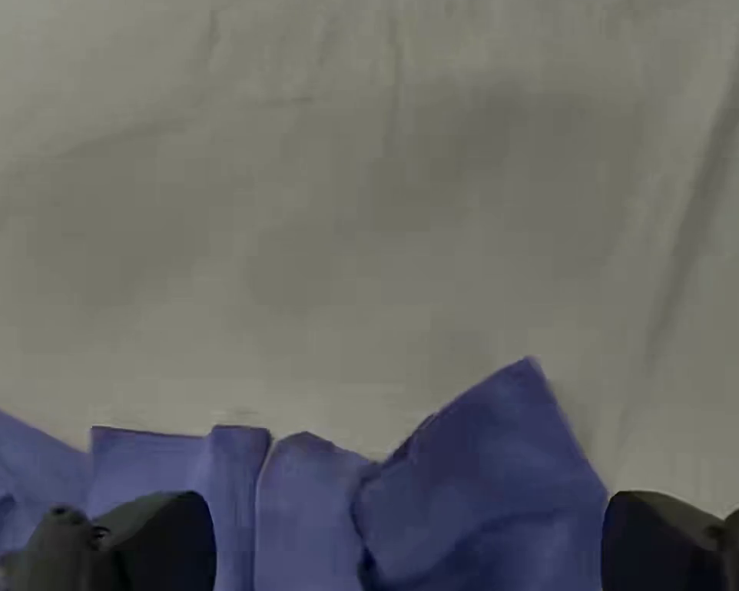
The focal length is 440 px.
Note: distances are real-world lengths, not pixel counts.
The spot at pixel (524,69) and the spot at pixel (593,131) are 4.9 centimetres apart.
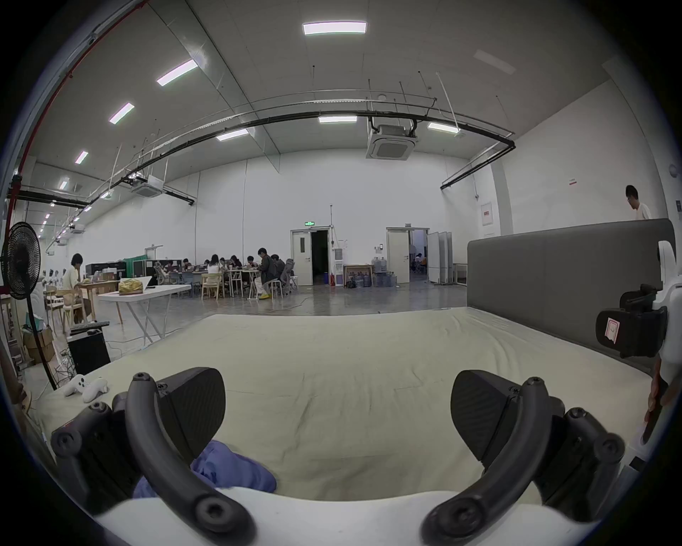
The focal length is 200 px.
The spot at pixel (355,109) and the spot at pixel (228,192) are 582.6 centimetres apart.
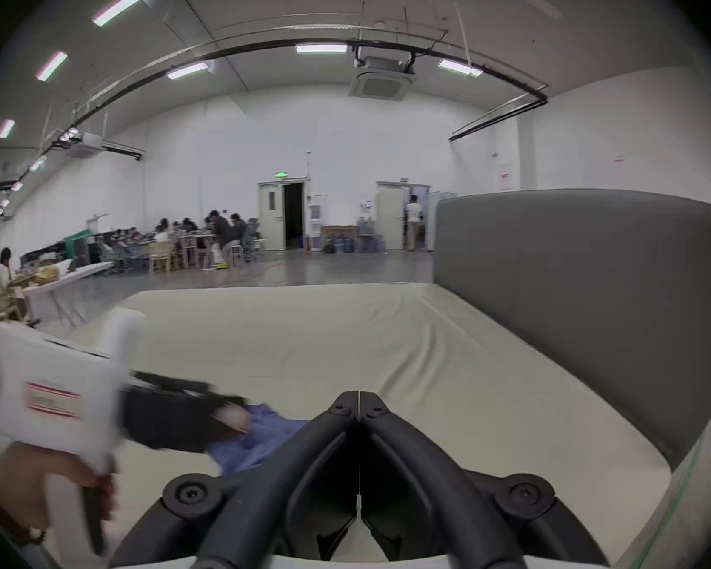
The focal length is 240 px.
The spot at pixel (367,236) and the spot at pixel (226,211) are 443.1 centimetres apart.
